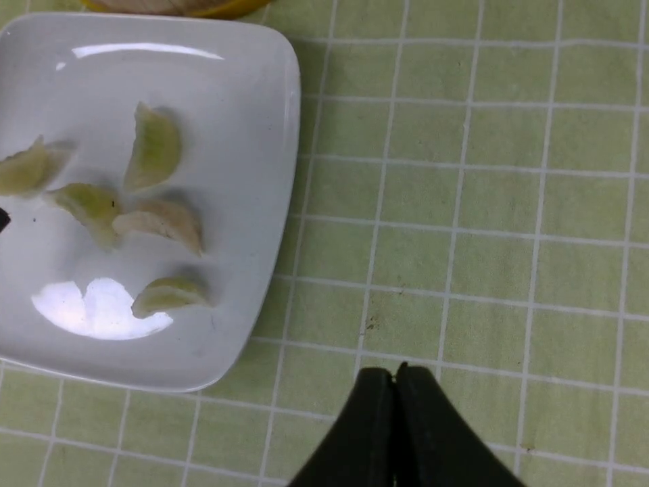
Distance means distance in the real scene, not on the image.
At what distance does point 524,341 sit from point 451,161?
0.114m

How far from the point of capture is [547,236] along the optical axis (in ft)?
1.123

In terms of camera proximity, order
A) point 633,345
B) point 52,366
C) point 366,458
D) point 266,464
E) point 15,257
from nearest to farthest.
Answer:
point 366,458 < point 633,345 < point 266,464 < point 52,366 < point 15,257

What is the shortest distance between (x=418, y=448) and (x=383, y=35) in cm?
35.1

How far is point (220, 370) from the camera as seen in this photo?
0.362m

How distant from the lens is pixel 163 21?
16.45 inches

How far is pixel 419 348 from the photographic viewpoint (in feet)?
1.150

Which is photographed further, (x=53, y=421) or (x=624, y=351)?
(x=53, y=421)

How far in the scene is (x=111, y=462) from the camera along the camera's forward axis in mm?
389

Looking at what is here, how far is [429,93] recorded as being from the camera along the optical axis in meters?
0.378

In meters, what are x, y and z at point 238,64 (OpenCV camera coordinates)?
(-0.056, -0.116, 0.408)

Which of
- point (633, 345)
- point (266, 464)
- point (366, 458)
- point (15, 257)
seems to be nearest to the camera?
point (366, 458)

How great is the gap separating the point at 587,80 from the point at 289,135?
0.590 ft

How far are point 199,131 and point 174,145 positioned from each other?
1.8 cm

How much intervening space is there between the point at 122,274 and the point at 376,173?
0.176 meters

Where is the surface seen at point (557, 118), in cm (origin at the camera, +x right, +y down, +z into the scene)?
(13.7, -7.3, 35.3)

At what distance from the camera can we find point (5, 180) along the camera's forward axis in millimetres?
425

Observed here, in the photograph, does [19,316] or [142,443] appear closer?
[142,443]

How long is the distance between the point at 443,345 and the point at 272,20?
24.3 cm

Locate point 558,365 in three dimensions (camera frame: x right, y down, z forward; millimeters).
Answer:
(128, 67, 328)

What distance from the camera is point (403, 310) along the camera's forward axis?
35.7 cm

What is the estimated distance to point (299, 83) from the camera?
37.7cm

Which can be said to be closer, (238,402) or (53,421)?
(238,402)
